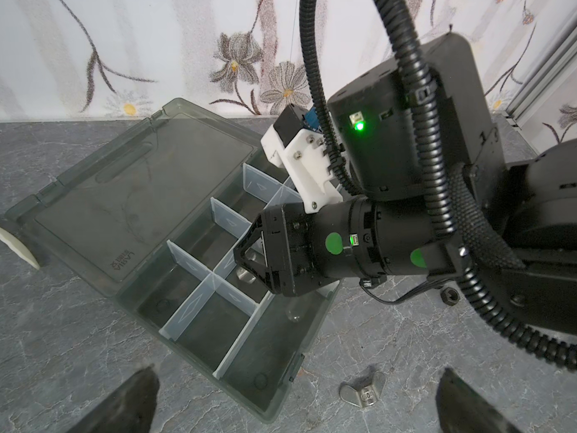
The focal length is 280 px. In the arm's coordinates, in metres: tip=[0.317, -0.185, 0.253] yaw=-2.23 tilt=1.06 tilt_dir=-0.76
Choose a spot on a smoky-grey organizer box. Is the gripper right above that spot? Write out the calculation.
Smoky-grey organizer box: at (143, 218)
Going straight down, the gripper lands at: (256, 408)
Gap right in the picture: about -0.165 m
Gap up in the picture: about 0.208 m
Picture right, in the arm's axes = (cos(yaw), sin(yaw)) = (cos(-2.23), sin(-2.23)) = (-0.612, -0.790)
Picture up, in the arm's axes = (-sin(yaw), cos(yaw)) = (0.790, -0.612)
Move = gap right * picture right + gap up * picture up = -0.165 * (-0.612, -0.790) + 0.208 * (0.790, -0.612) = (0.265, 0.003) m
New position = tip + move = (0.317, -0.185) + (0.265, 0.003) = (0.582, -0.182) m
Distance to move = sqrt(0.265^2 + 0.003^2) = 0.265 m
Lined up (within 0.02 m)? 0.265 >= 0.02, so no
